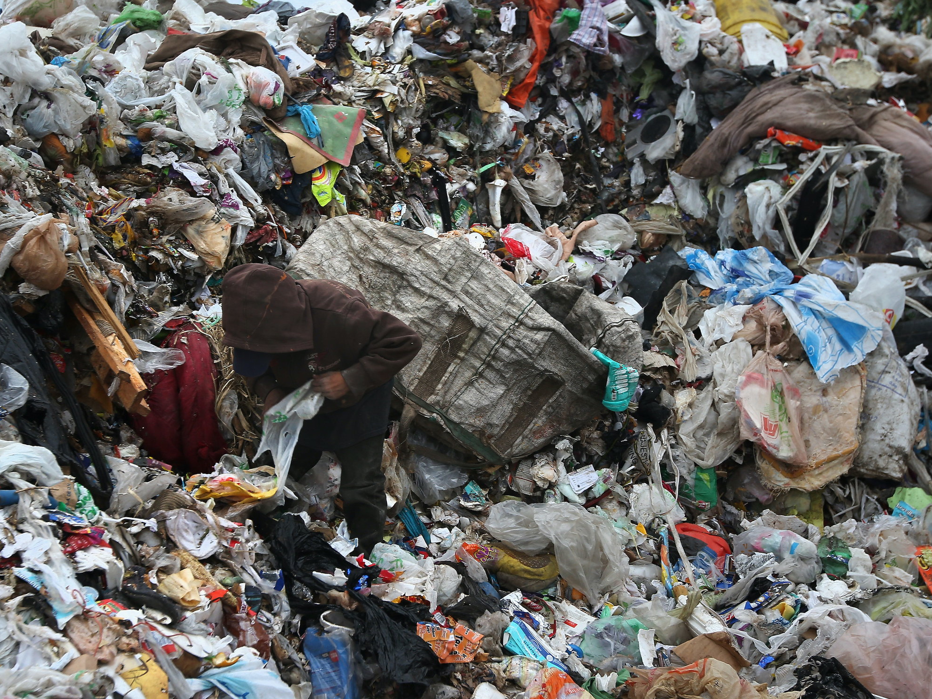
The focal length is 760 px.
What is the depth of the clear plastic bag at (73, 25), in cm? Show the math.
Edges: (52, 23), (100, 23)
Physical size ≈ 33.2 cm
Size in pixels = 100 − 52 = 48 px
Depth = focal length × physical size ÷ size in pixels = 760 × 33.2 ÷ 48 = 525.7 cm
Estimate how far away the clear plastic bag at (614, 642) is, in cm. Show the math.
Edges: (580, 644), (638, 644)
Physical size ≈ 25.7 cm
Size in pixels = 638 − 580 = 58 px
Depth = focal length × physical size ÷ size in pixels = 760 × 25.7 ÷ 58 = 336.8 cm
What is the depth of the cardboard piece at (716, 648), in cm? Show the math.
Edges: (672, 653), (751, 663)
Physical size ≈ 33.7 cm
Size in pixels = √((751 − 672)² + (663 − 653)²) = 80 px
Depth = focal length × physical size ÷ size in pixels = 760 × 33.7 ÷ 80 = 320.2 cm
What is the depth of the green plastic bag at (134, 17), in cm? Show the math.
Edges: (120, 13), (161, 23)
Physical size ≈ 31.8 cm
Size in pixels = √((161 − 120)² + (23 − 13)²) = 42 px
Depth = focal length × physical size ÷ size in pixels = 760 × 31.8 ÷ 42 = 575.4 cm
